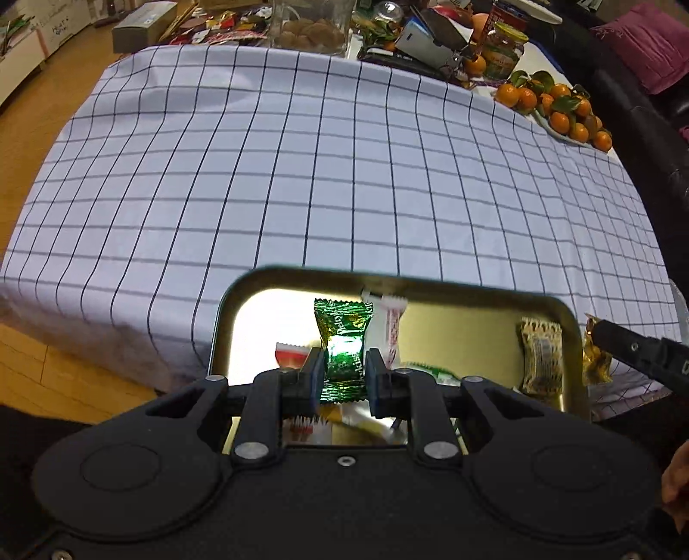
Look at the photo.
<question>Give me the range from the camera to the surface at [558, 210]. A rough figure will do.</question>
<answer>34 cm</answer>
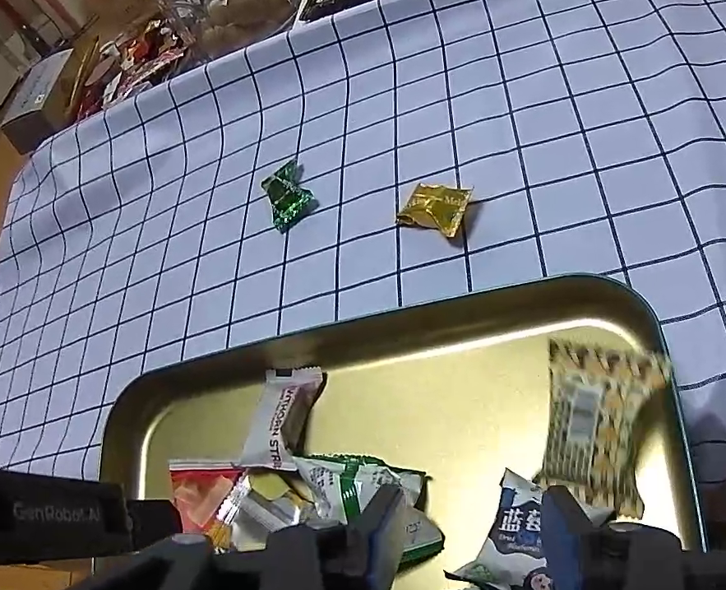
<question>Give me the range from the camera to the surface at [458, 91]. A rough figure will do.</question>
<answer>41 cm</answer>
